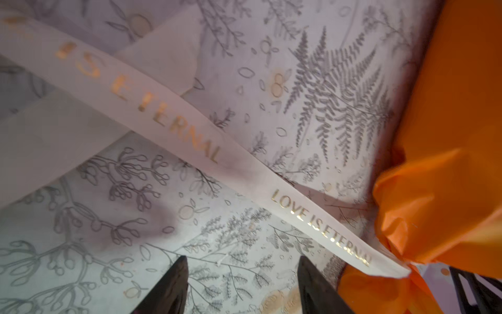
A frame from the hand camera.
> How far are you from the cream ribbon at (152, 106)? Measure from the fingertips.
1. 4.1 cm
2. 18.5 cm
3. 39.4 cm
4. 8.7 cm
4
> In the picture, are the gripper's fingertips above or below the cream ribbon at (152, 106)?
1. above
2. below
2
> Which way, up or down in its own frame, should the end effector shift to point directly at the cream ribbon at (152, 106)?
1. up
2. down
1
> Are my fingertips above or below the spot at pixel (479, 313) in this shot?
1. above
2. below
1
